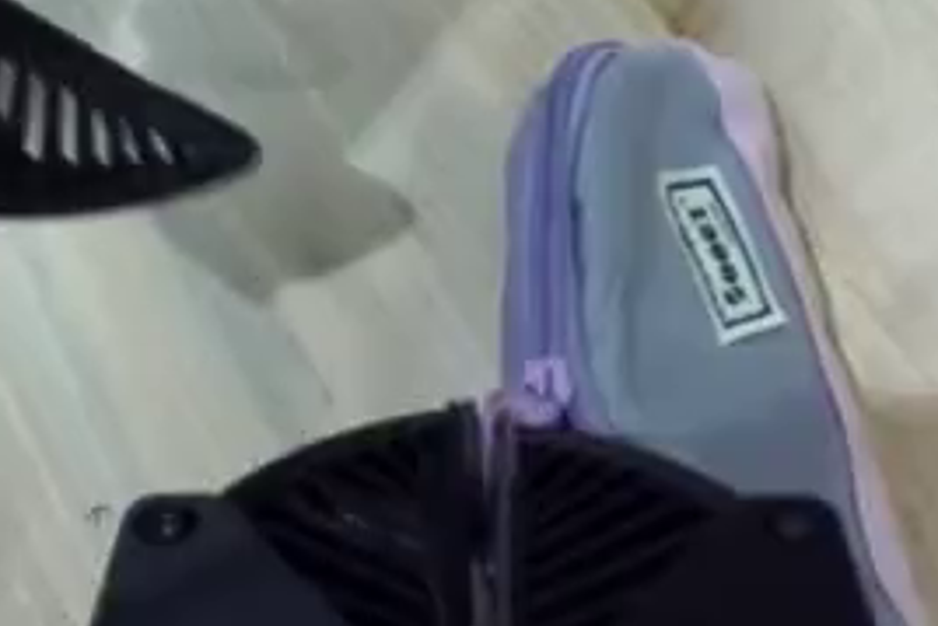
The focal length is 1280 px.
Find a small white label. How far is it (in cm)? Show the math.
Location: (708, 222)
Opposite edges: (688, 168), (754, 333)
Size in pixels = √((754 - 688)² + (333 - 168)²) = 178 px
True size ≈ 3.9 cm
Distance = focal length · true size / size in pixels = 1280 · 3.9 / 178 = 28.0 cm
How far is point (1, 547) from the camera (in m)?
0.404
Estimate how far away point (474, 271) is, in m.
0.361
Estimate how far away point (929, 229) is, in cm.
32.4
